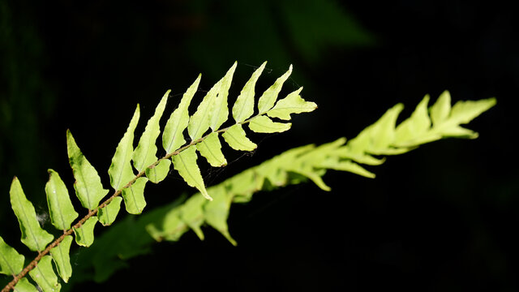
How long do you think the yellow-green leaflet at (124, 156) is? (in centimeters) 2.7 centimeters
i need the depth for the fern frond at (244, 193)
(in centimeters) 31.1 centimeters
